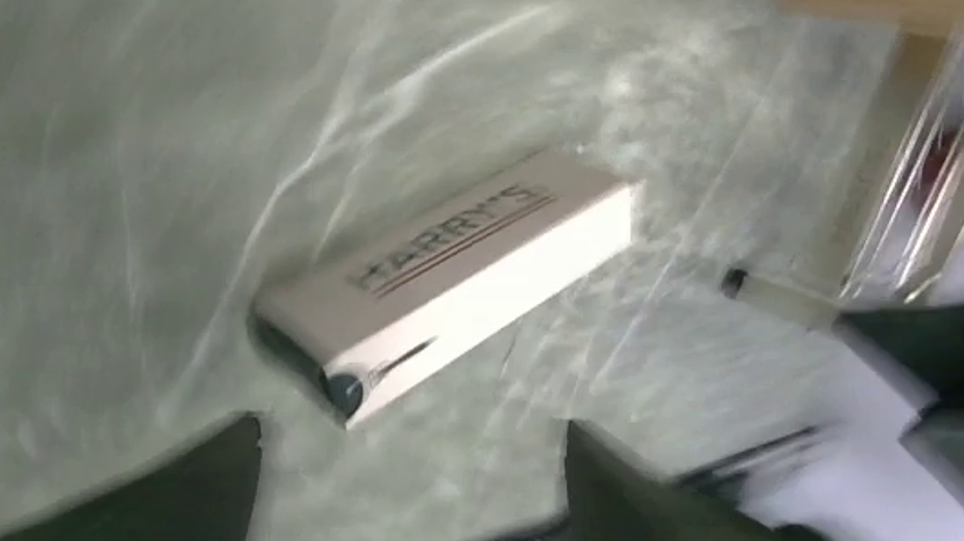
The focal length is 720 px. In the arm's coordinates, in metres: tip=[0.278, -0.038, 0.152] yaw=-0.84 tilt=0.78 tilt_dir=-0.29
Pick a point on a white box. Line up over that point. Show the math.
White box: pixel (372, 323)
Spot straight below the gripper: (154, 239)
Gap right in the picture ≈ 0.056 m
Gap up in the picture ≈ -0.030 m
Picture right, in the arm's axes = (cos(yaw), sin(yaw)) = (cos(-0.84), sin(-0.84)) = (0.667, -0.745)
Picture up, in the arm's axes = (-sin(yaw), cos(yaw)) = (0.745, 0.667)
Move = gap right * picture right + gap up * picture up = 0.056 * (0.667, -0.745) + (-0.030) * (0.745, 0.667) = (0.015, -0.062) m
Target = tip + move = (0.278, -0.038) + (0.015, -0.062) = (0.293, -0.100) m
Length of the move = sqrt(0.015^2 + (-0.062)^2) = 0.064 m
Lined up already (within 0.02 m)? 0.064 >= 0.02, so no
